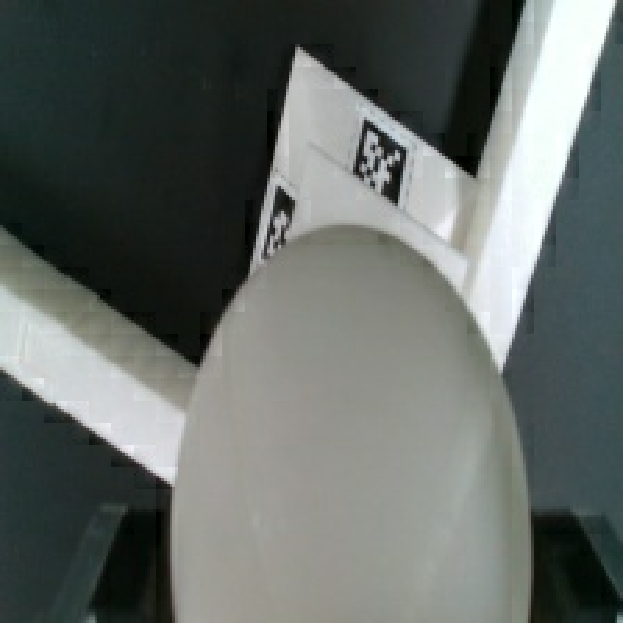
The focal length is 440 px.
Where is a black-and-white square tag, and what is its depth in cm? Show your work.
Location: (379, 159)
Endpoints: (358, 156), (404, 166)
Size in the image = sqrt((404 - 358)^2 + (166 - 156)^2) = 47 px
True size: about 2.0 cm
Depth = focal length * true size / size in the image = 440 * 2.0 / 47 = 18.7 cm
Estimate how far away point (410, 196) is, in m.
0.18
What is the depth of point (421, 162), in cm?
18.5
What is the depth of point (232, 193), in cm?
20.1
